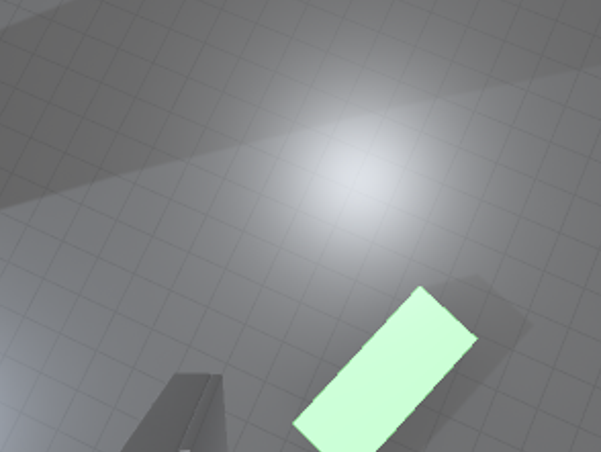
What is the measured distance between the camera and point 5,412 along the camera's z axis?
10.02 inches

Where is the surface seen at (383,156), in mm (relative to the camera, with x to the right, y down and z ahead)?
(31, -26, 251)

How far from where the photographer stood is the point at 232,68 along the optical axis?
0.862ft

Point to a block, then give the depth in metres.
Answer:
(385, 381), 0.224 metres

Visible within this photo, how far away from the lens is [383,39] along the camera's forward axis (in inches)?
10.12

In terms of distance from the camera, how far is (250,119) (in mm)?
259

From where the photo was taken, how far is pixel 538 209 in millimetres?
241

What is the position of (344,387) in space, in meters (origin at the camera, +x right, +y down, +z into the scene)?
(0.015, 0.052, 0.225)

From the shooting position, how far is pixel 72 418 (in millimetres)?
251

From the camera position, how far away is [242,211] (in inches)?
10.01

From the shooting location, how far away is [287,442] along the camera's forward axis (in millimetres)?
241
